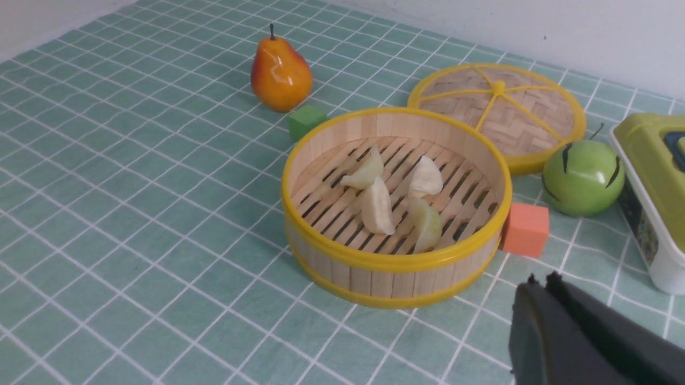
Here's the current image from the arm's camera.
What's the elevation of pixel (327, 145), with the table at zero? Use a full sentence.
Pixel (327, 145) is 4.3 centimeters above the table.
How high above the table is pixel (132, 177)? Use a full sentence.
Pixel (132, 177) is 0.0 centimeters above the table.
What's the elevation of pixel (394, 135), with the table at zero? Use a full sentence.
Pixel (394, 135) is 3.6 centimeters above the table.
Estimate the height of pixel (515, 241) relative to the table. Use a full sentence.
Measured up from the table, pixel (515, 241) is at 1.6 centimeters.
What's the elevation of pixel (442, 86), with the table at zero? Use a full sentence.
Measured up from the table, pixel (442, 86) is at 3.4 centimeters.
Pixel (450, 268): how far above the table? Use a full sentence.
Pixel (450, 268) is 4.3 centimeters above the table.
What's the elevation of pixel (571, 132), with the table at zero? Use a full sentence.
Relative to the table, the height of pixel (571, 132) is 2.2 centimeters.
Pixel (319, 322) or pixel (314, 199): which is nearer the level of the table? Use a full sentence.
The one that's lower is pixel (319, 322).
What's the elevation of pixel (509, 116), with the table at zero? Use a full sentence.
Relative to the table, the height of pixel (509, 116) is 2.7 centimeters.
